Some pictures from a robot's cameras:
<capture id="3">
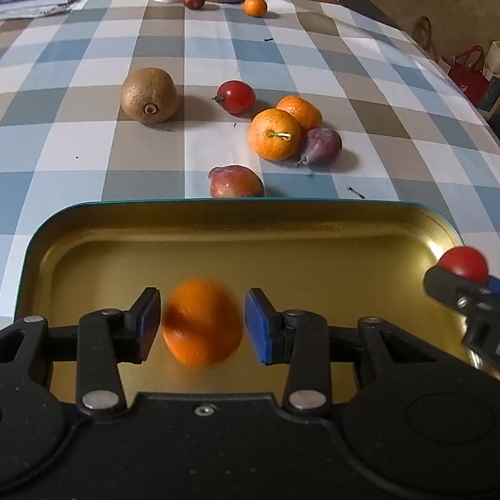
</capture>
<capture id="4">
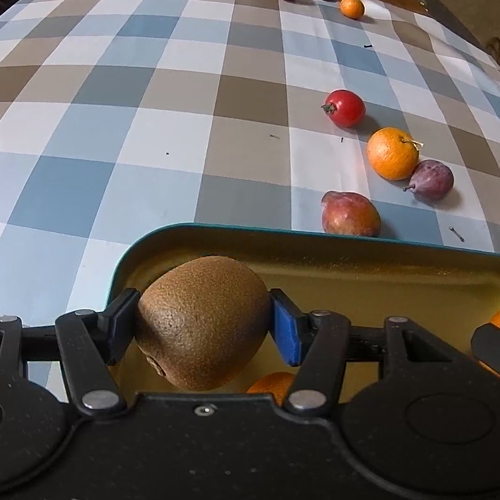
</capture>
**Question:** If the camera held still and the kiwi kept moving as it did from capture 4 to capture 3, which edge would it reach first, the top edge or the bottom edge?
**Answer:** The top edge

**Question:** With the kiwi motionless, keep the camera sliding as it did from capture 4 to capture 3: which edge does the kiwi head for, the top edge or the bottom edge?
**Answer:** The top edge

